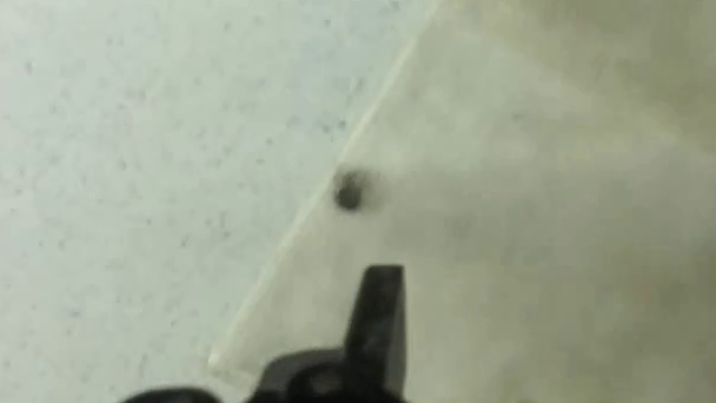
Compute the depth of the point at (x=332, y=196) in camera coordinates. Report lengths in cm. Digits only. 29.4
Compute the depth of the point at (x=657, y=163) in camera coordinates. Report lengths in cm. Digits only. 26.3
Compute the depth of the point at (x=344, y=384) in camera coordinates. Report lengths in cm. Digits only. 11.7
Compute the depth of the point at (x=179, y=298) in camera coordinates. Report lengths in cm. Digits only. 31.8
